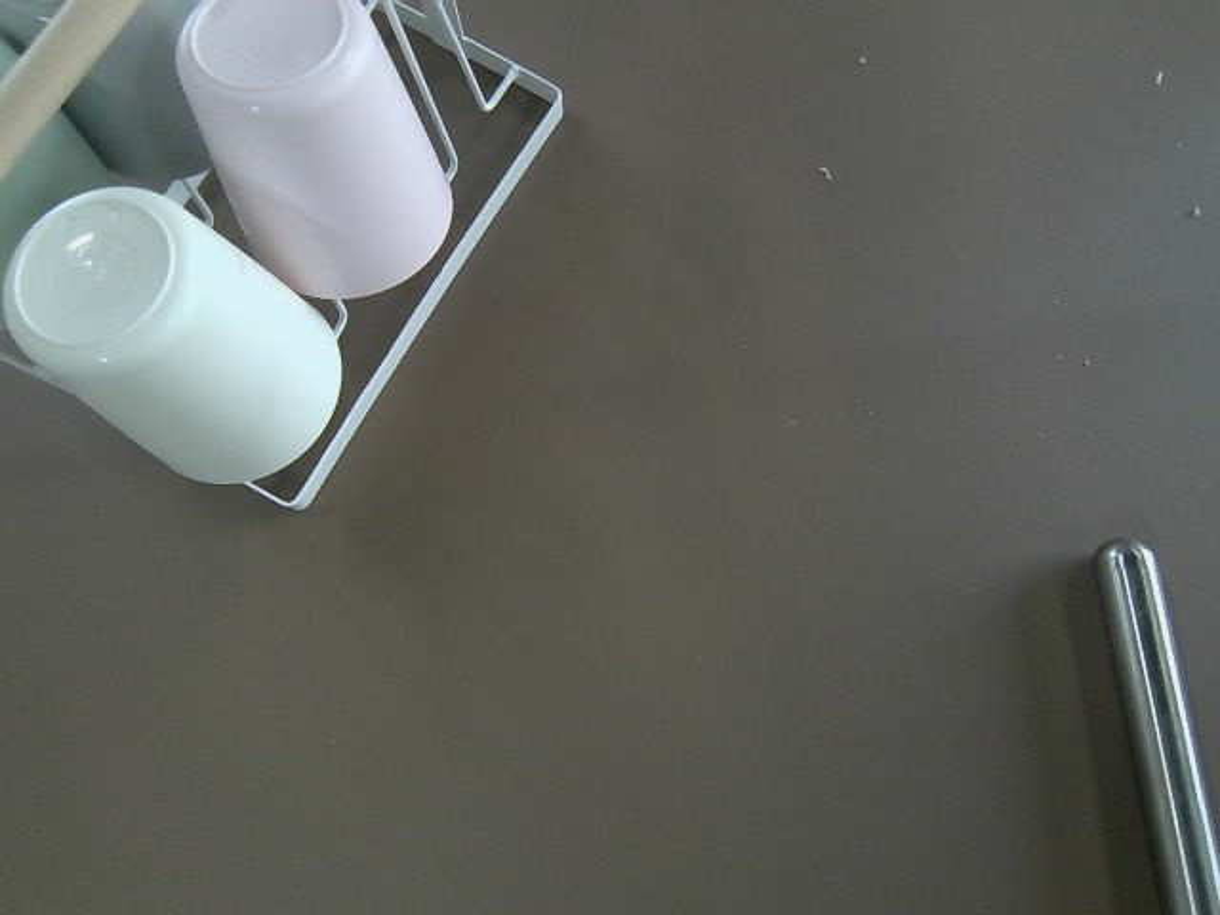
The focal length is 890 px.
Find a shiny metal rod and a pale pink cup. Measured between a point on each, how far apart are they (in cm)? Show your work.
Shiny metal rod: pixel (1161, 723), depth ≈ 36.0 cm
Pale pink cup: pixel (325, 143), depth ≈ 26.3 cm
Difference in the image plane ≈ 36.9 cm
Depth difference = 36.0 - 26.3 = 9.7 cm
Distance = sqrt(difference in the image plane^2 + depth difference^2) = sqrt(36.9^2 + 9.7^2) = 38.2 cm
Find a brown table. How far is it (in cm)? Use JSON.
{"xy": [763, 479], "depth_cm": 39.5}
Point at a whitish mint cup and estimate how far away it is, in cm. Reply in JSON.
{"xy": [172, 345], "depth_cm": 24.2}
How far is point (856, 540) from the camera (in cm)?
39.0
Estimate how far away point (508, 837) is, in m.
0.365
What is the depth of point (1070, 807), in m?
0.369
